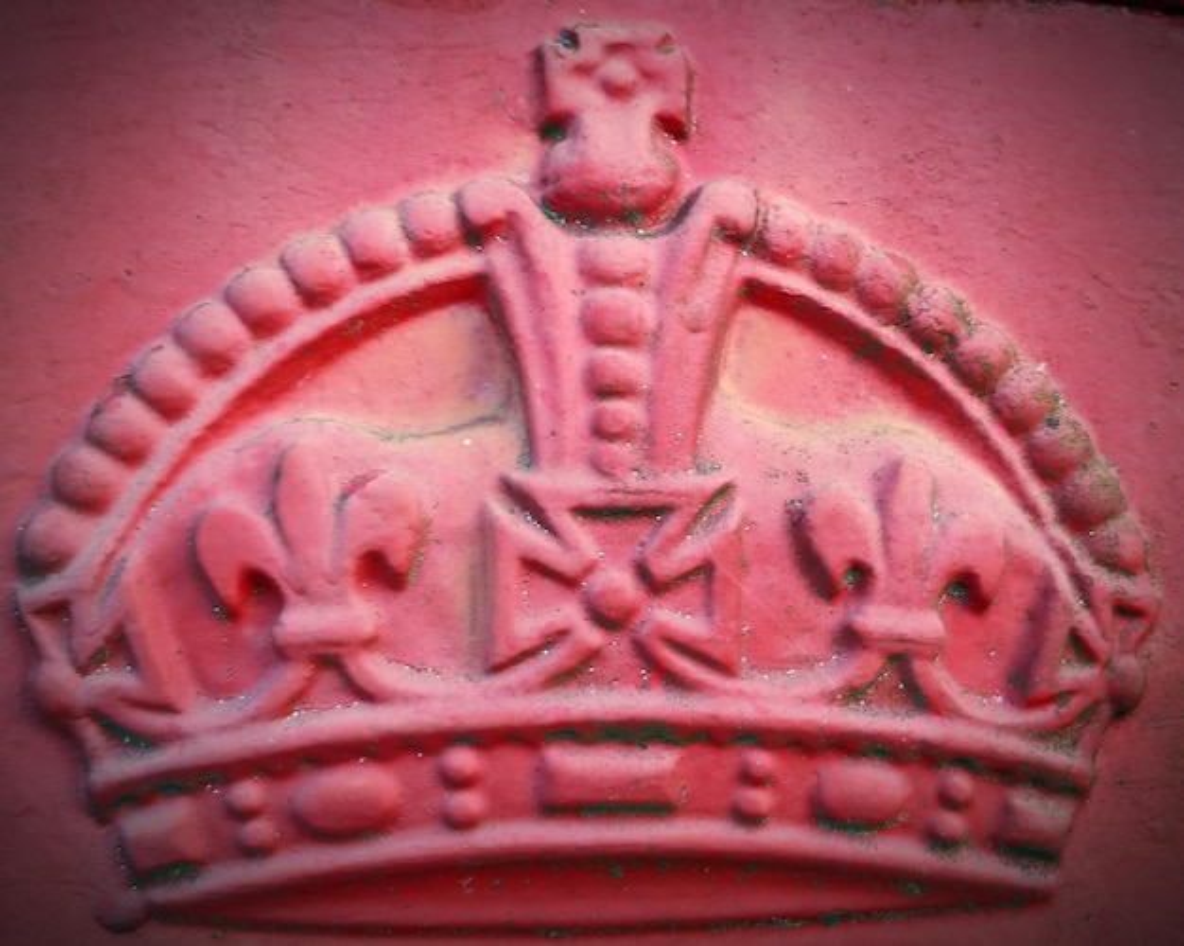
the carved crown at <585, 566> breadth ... 20.0 cm
